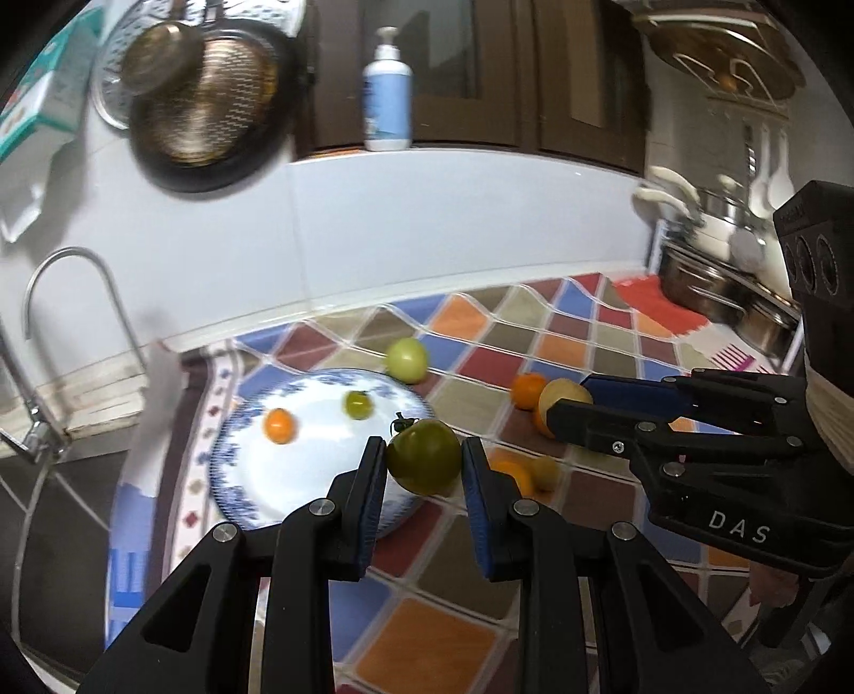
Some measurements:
Would you mind estimating how wide the large green fruit at (x=425, y=456) is? Measure in cm. Answer in JSON.
=> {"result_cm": 2.8}
In terms of depth, which comes first from the camera: the soap bottle or the blue-patterned white plate? Answer in JSON.
=> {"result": "blue-patterned white plate"}
Which sits further from the lens, the small orange fruit at (x=280, y=425) or the large green fruit at (x=425, y=456)? Answer in JSON.
=> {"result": "small orange fruit"}
